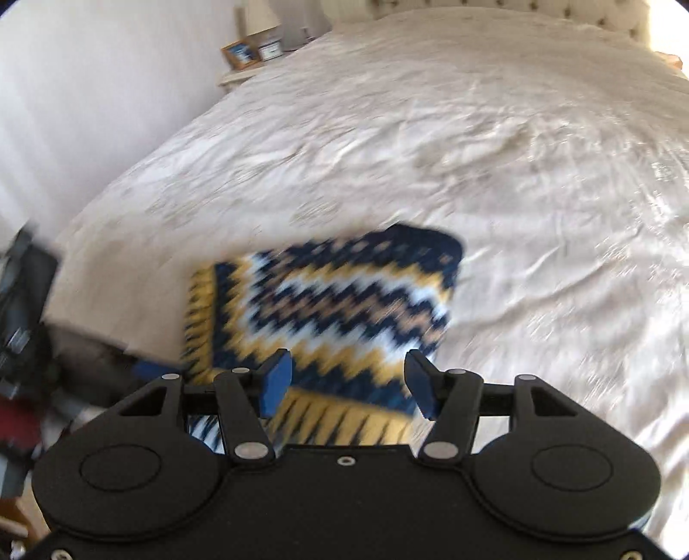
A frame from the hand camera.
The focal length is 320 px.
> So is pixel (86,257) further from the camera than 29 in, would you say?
no
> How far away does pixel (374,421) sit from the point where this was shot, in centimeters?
I'd estimate 18 cm.
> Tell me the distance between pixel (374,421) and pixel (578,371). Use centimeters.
~17 cm
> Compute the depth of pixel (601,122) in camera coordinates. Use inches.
16 in or so.
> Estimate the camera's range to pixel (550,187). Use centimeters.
About 32 cm.
